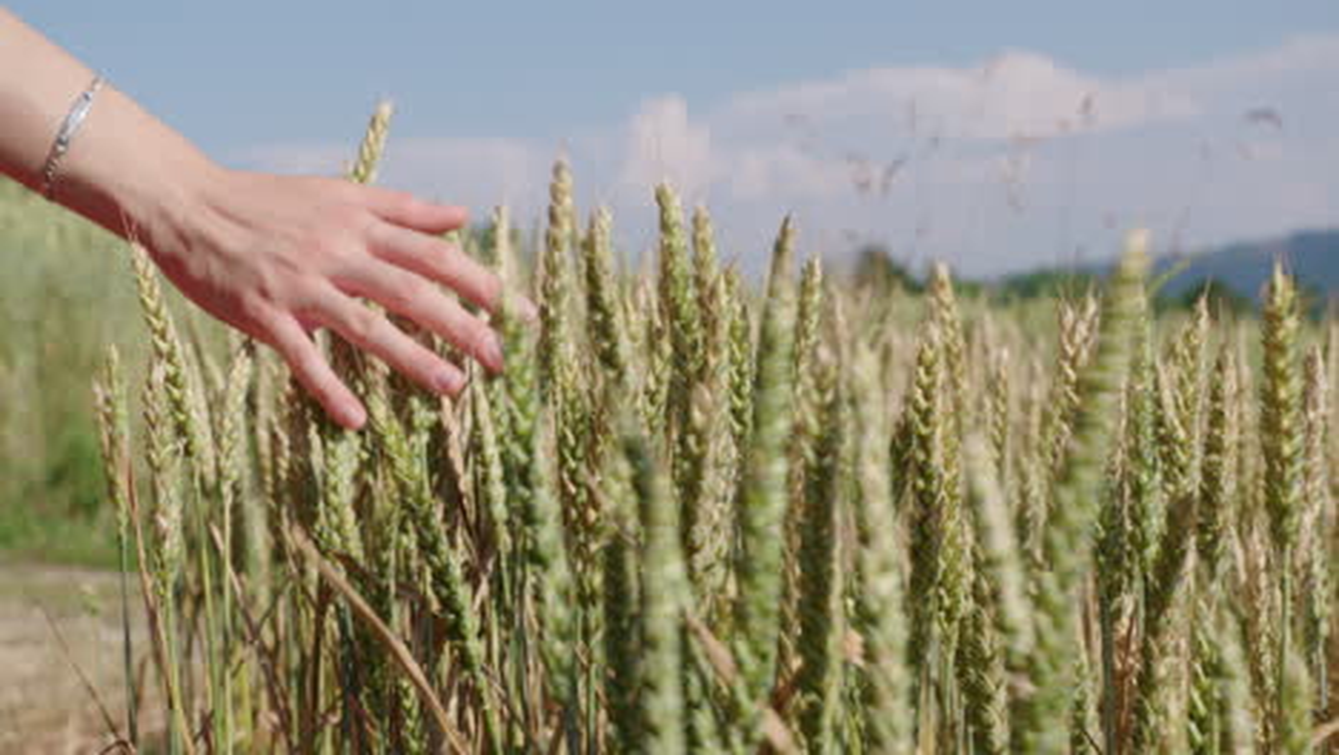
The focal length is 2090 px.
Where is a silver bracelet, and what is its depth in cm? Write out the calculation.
Position in the image: (67, 135)
Endpoints: (44, 195), (95, 78)
Span in the image = sqrt((95 - 44)^2 + (195 - 78)^2) = 128 px
True span ≈ 5.8 cm
Distance = focal length * true span / span in the image = 2090 * 5.8 / 128 = 94.7 cm
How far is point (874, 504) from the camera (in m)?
0.55
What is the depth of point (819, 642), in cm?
58.6
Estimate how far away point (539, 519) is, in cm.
62.9
